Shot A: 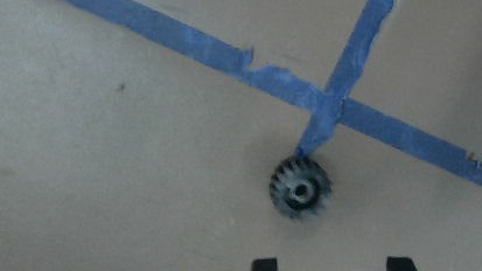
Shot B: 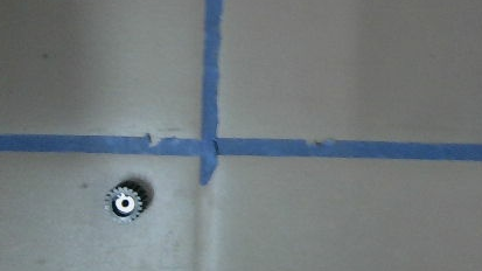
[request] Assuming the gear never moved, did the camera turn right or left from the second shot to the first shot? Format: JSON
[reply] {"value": "left"}
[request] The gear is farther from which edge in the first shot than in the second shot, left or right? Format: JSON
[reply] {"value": "left"}
